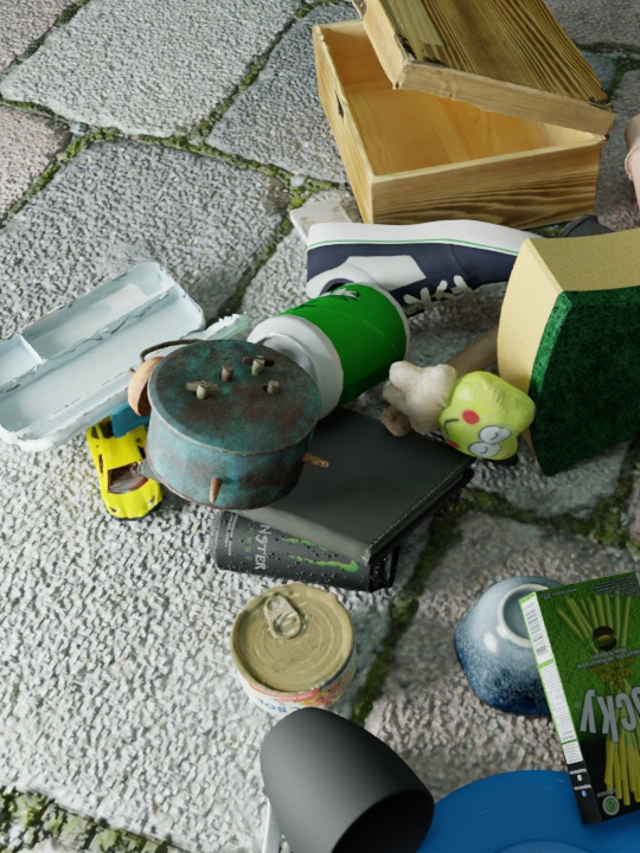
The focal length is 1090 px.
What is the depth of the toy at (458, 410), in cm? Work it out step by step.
Edges: (385, 384), (529, 426)
Real span across the view ≈ 11.4 cm
Span in pixels = √((529 - 385)² + (426 - 384)²) = 150 px
Distance from the camera = focal length · real span / span in pixels = 1090 · 11.4 / 150 = 82.8 cm
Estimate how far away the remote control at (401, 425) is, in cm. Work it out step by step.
Edges: (381, 415), (517, 464)
Real span across the view ≈ 12.0 cm
Span in pixels = √((517 - 381)² + (464 - 415)²) = 145 px
Distance from the camera = focal length · real span / span in pixels = 1090 · 12.0 / 145 = 90.2 cm
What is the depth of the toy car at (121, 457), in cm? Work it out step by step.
Edges: (111, 416), (138, 518)
Real span across the view ≈ 8.5 cm
Span in pixels = √((138 - 111)² + (518 - 416)²) = 106 px
Distance from the camera = focal length · real span / span in pixels = 1090 · 8.5 / 106 = 87.4 cm
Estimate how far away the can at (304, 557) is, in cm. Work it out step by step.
Edges: (209, 535), (396, 570)
Real span across the view ≈ 14.2 cm
Span in pixels = √((396 - 209)² + (570 - 535)²) = 190 px
Distance from the camera = focal length · real span / span in pixels = 1090 · 14.2 / 190 = 81.5 cm
